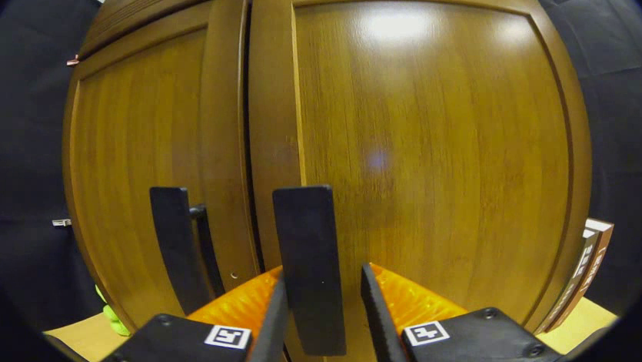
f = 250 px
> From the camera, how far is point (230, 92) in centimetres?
14.4 centimetres.
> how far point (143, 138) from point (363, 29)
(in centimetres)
18.9 centimetres.
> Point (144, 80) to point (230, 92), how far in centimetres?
9.3 centimetres.
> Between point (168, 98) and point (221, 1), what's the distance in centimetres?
10.2 centimetres.
